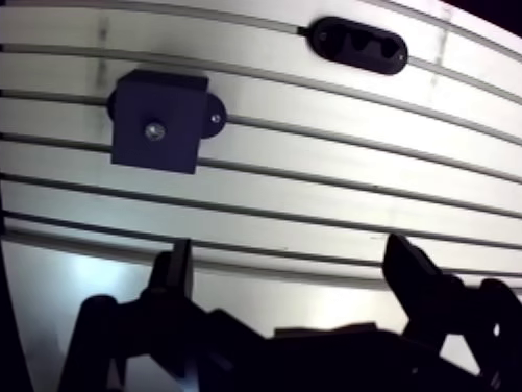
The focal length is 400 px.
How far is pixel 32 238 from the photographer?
427 mm

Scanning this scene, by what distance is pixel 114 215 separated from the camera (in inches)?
16.87

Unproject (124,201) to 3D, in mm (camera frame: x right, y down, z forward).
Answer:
(-149, 6, 422)

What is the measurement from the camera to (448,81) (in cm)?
39.7

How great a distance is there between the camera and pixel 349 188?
0.45 metres

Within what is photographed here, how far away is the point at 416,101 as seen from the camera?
40.4 cm

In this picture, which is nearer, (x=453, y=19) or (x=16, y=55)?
(x=16, y=55)

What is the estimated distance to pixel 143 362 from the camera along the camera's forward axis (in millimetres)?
524

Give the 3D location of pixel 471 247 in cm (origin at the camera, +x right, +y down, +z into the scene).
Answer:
(29.6, 7.0, 50.1)

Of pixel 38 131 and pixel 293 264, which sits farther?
pixel 293 264

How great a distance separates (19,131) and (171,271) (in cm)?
34.3

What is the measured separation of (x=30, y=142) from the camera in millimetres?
384

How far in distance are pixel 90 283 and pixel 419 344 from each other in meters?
0.45

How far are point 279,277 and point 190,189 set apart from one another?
15.6cm

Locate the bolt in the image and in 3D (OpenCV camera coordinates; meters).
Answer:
(157, 130), at (-0.085, -0.054, 0.318)

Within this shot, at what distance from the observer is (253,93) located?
38.6 centimetres

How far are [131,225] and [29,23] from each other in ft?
0.82

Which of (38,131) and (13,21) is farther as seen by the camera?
(38,131)
